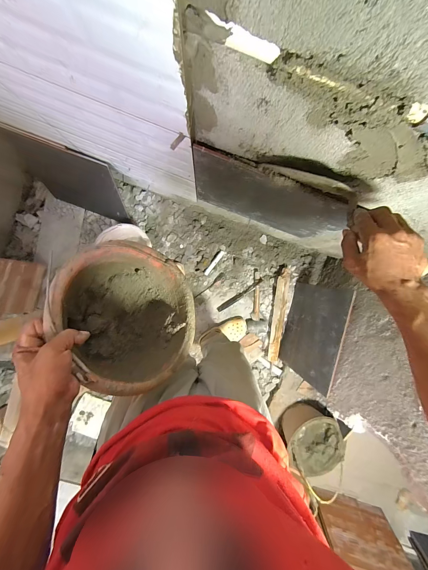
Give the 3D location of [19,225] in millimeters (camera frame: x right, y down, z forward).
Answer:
(-955, -291, 1212)

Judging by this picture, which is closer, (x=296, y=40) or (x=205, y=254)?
(x=296, y=40)

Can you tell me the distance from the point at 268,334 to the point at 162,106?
1.136 meters

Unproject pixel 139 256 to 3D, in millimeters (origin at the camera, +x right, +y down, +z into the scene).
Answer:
(-139, -52, 459)

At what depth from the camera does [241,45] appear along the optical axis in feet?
0.793

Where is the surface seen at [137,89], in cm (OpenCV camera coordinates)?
(-10.6, -27.3, 34.4)

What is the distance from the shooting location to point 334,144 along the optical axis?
1.121 feet

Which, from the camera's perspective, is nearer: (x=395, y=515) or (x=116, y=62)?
(x=116, y=62)

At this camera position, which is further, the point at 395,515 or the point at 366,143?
the point at 395,515

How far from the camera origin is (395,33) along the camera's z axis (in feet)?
0.613

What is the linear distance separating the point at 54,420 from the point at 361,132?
50.8 centimetres

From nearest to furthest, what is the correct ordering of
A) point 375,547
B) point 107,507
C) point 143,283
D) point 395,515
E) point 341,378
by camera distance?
point 107,507, point 143,283, point 341,378, point 375,547, point 395,515

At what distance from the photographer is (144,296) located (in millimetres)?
562

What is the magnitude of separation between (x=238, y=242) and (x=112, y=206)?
2.041 feet

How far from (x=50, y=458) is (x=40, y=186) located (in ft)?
4.161

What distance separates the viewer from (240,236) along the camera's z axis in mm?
1289

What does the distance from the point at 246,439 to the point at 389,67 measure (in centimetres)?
43.5

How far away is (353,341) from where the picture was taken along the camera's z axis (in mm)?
880

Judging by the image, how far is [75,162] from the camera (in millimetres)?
998

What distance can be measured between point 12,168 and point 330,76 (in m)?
1.347

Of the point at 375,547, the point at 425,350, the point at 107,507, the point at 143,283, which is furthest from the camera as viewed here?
the point at 375,547

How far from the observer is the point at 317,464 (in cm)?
116.2

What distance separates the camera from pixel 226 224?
1280 millimetres
